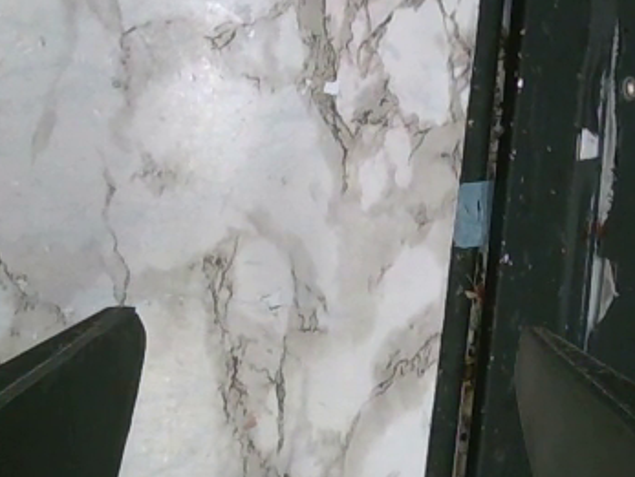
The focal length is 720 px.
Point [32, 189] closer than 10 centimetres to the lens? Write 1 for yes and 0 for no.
0
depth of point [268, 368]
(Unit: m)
0.293 metres.
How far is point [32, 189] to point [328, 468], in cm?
16.4 centimetres.
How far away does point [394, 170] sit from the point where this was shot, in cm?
32.1 centimetres.
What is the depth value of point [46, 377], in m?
0.106 metres.
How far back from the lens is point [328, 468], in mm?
305 millimetres.
